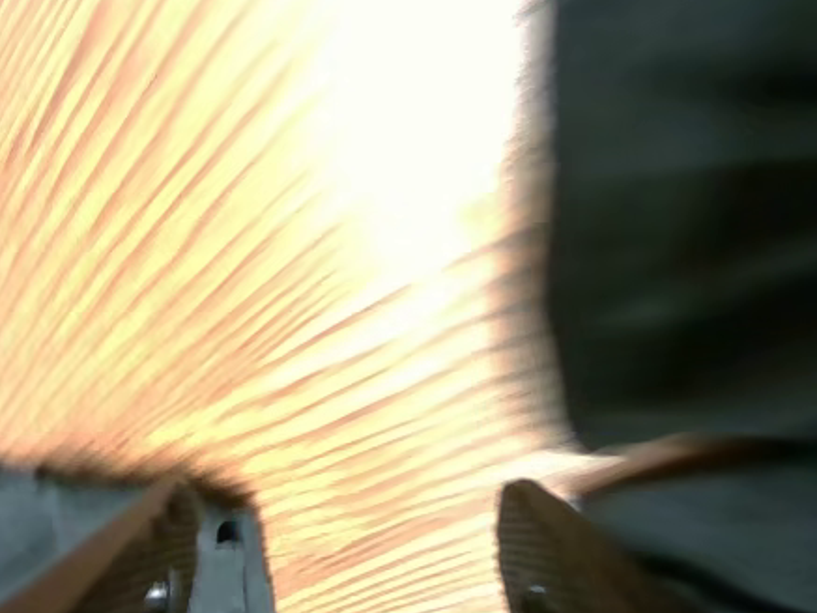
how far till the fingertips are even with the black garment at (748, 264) 0.053 m
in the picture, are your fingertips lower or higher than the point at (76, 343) lower
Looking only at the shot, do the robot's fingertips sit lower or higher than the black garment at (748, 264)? lower
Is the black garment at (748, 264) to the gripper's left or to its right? right
